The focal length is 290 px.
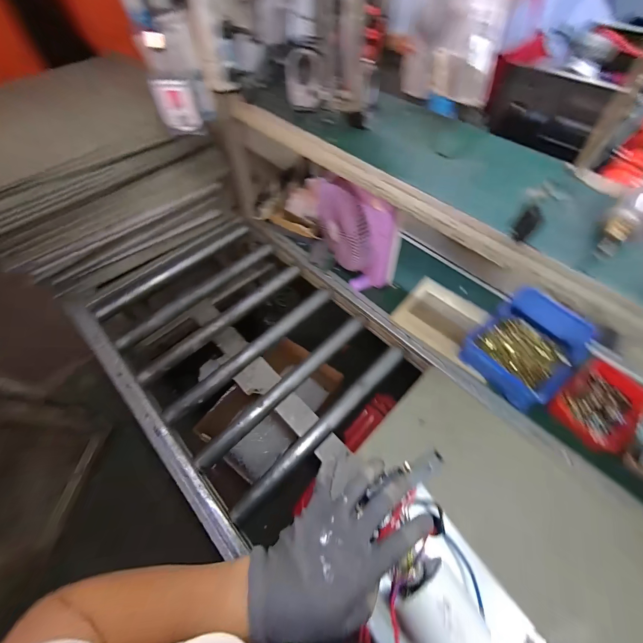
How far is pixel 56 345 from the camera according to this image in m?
1.598

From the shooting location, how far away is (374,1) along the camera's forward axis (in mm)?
964

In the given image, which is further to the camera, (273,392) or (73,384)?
(73,384)

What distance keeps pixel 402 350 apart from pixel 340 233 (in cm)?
38.4

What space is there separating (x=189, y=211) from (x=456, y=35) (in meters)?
0.903

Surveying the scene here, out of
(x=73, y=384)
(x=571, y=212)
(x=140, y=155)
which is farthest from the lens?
(x=73, y=384)

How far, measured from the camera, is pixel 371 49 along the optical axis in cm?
125.3

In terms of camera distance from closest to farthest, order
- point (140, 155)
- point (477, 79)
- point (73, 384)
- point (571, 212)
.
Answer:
point (571, 212), point (477, 79), point (140, 155), point (73, 384)

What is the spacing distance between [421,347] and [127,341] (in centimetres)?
88.4

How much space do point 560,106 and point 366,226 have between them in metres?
0.530

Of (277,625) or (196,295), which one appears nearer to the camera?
(277,625)

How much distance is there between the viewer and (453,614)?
306 mm

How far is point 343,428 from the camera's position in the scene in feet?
3.683

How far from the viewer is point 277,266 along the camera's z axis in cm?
140.3

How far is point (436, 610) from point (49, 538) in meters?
1.646

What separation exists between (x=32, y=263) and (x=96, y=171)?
322 millimetres

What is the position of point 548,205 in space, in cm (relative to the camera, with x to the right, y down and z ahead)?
(41.6, -21.3, 53.9)

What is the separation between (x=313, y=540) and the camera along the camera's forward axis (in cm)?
26.2

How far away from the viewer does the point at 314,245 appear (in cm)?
99.3

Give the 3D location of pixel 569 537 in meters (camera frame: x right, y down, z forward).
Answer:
(0.529, 0.461, 0.627)

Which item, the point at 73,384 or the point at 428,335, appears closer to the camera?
the point at 428,335

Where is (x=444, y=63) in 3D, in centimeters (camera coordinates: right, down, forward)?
(28.0, -58.6, 66.8)

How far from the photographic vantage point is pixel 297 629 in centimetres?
23.1
